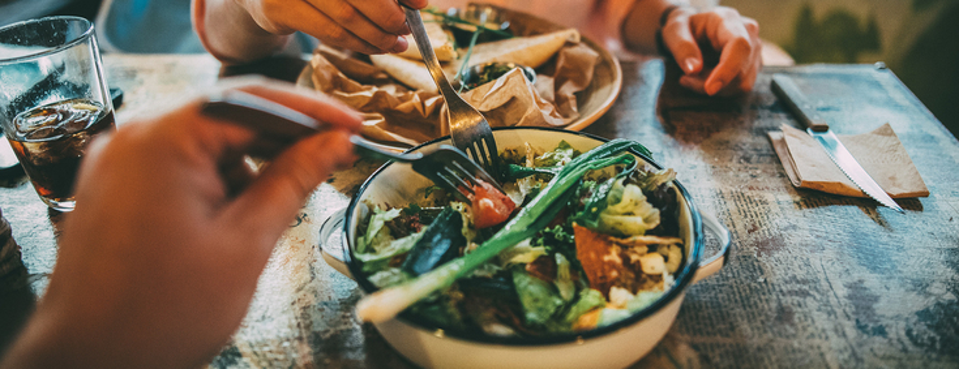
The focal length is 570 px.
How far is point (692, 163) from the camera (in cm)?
47.3
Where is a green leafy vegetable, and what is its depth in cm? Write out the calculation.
Location: (504, 236)
Edge pixels: (365, 320), (634, 142)
Size in the image = √((634 − 365)² + (320 − 142)²) = 323 px
Actual size ≈ 17.9 cm
Distance = focal length × actual size ÷ size in the image = 570 × 17.9 ÷ 323 = 31.6 cm
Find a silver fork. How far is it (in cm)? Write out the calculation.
Location: (300, 127)
Edge pixels: (204, 103), (501, 189)
Size in the image = √((501 − 204)² + (189 − 103)²) = 309 px
Actual size ≈ 14.5 cm
Distance = focal length × actual size ÷ size in the image = 570 × 14.5 ÷ 309 = 26.7 cm
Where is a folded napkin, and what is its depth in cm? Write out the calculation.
Location: (861, 149)
Edge pixels: (776, 153), (917, 172)
Size in the image = √((917 − 776)² + (172 − 153)²) = 142 px
Actual size ≈ 11.4 cm
Distance = focal length × actual size ÷ size in the image = 570 × 11.4 ÷ 142 = 45.8 cm
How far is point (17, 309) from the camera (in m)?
0.345
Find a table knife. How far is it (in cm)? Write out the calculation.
Location: (829, 140)
Edge pixels: (773, 74), (899, 211)
Size in the image = √((899 − 773)² + (211 − 74)²) = 186 px
Actual size ≈ 16.2 cm
Distance = focal length × actual size ÷ size in the image = 570 × 16.2 ÷ 186 = 49.6 cm
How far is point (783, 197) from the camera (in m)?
0.435
